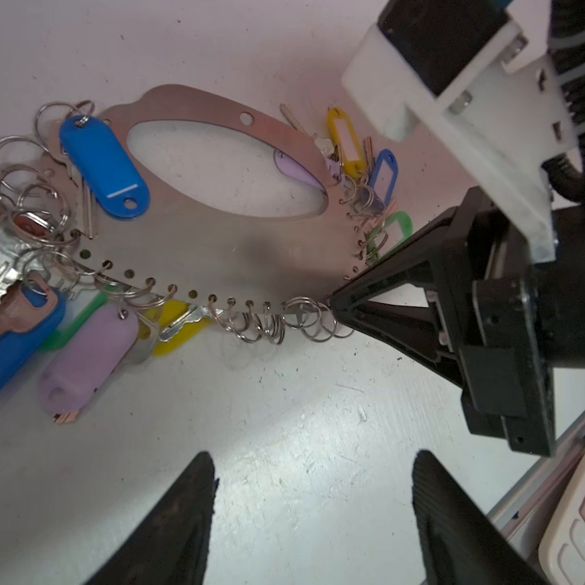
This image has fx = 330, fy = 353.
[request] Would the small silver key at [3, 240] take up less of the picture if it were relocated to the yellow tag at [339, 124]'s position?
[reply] Yes
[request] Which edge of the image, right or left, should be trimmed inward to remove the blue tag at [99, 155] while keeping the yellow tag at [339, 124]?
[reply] Left
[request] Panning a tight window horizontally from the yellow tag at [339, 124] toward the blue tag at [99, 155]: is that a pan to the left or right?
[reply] Left
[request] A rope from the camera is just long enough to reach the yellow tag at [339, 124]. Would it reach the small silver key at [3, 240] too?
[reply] Yes
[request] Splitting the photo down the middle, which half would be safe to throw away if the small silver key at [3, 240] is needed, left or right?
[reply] Right
